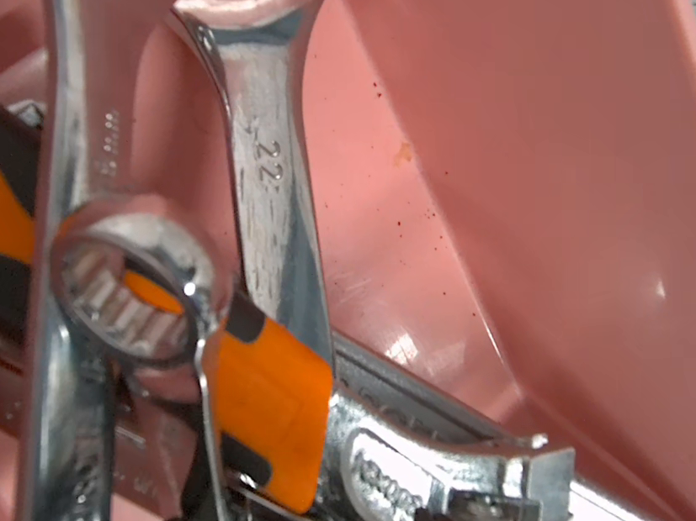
Operator: camera to the spot at x=630, y=66 distance pls
In centimetres, please. Leave out the unit.
Robot: 9.4
Operator: Give me the range from the camera to the spot at x=387, y=317. In centimetres, please. Leave out the unit.
Robot: 16.6
Operator: what is distance of the spot at x=521, y=495 to the camera
In centimetres, please. Leave out the unit.
Robot: 10.4
Operator: Find the distance between the spot at x=468, y=210 and the camera. In centimetres, please. Leave out the unit.
Robot: 15.9
Operator: Judge whether the spot at x=496, y=466 lies more than 20 cm away from the camera. (Y/N)
Robot: N.
Operator: Tell me: the spot at x=537, y=304 or the spot at x=529, y=501, which is nearer the camera?
Robot: spot at x=529, y=501
